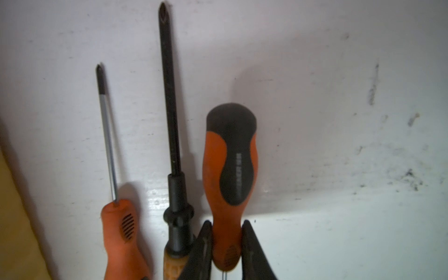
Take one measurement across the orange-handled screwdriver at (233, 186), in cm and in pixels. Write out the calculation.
Actual size ≈ 2.3 cm
Edge pixels: (203, 185), (252, 188)
Size in the image = sqrt((252 - 203)^2 + (188 - 185)^2) = 49 px
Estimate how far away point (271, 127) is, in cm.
9.2
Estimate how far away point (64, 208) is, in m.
0.099
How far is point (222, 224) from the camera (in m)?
0.077
